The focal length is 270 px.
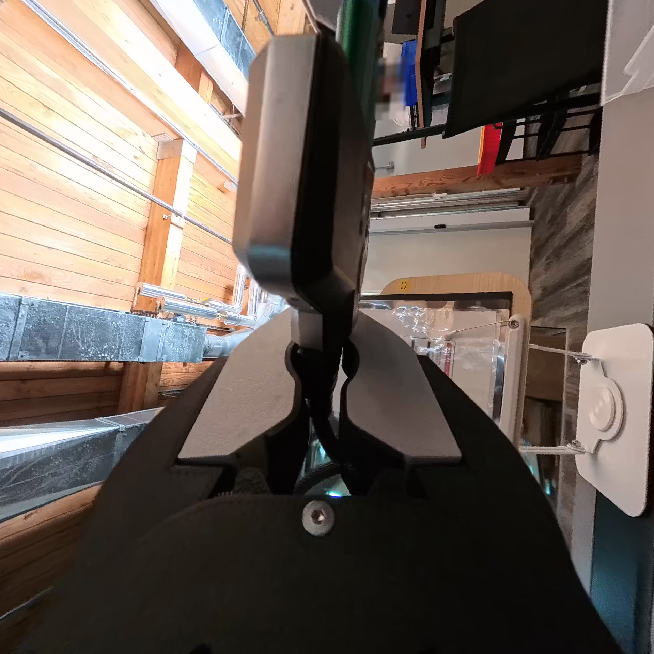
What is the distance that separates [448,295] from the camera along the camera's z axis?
428 mm

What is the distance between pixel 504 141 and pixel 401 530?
8.163 ft

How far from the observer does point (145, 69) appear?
181.9 centimetres

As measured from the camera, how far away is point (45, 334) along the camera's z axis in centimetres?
142.2

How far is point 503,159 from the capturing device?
2038 millimetres

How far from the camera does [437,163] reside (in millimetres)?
4547

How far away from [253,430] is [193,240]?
3323 millimetres

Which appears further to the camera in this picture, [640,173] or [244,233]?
[640,173]

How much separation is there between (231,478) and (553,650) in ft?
0.193

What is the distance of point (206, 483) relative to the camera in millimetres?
59

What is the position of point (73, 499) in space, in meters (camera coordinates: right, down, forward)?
(-1.952, 1.330, 2.115)

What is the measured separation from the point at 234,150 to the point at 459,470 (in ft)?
10.500

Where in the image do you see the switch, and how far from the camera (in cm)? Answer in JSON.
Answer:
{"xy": [297, 169], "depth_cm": 4.2}

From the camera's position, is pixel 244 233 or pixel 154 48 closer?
pixel 244 233

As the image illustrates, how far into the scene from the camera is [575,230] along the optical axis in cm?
229.8

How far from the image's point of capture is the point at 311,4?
0.304 feet

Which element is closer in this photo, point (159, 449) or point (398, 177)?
point (159, 449)

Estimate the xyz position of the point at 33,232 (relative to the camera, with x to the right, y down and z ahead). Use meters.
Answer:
(-1.923, -0.617, 1.798)
